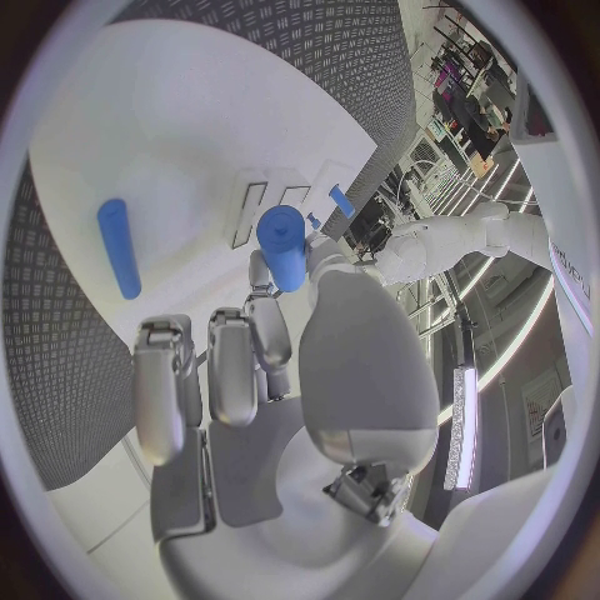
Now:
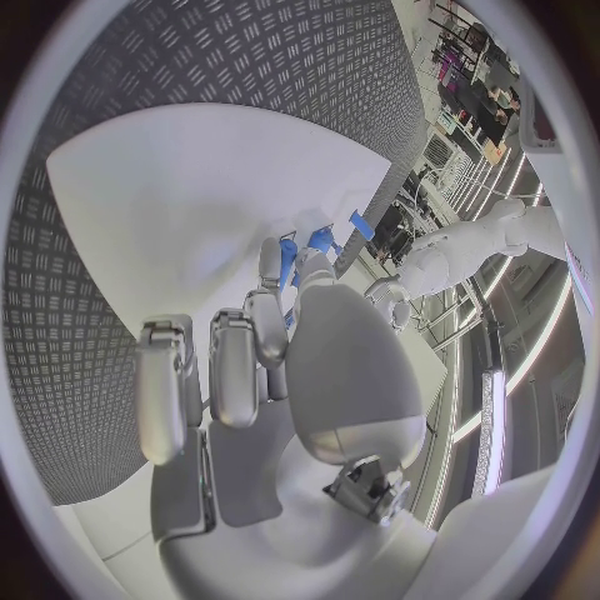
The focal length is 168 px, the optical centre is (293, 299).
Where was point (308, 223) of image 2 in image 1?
[282, 177]
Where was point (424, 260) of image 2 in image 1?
[402, 247]
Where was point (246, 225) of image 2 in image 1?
[218, 163]
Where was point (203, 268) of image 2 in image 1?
[166, 203]
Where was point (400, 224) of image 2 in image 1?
[381, 219]
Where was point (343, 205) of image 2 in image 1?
[323, 173]
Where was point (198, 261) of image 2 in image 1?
[160, 194]
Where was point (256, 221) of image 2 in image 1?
[229, 162]
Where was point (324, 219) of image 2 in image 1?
[301, 180]
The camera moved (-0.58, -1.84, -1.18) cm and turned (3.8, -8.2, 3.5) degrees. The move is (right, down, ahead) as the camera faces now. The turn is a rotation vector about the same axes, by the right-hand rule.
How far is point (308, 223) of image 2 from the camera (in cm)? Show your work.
Same point in image 1: (282, 177)
Lens distortion: too large to triangulate
Depth ≈ 14.6 cm
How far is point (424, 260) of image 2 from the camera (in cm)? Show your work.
Same point in image 1: (402, 247)
Lens distortion: too large to triangulate
Depth ≈ 30.4 cm
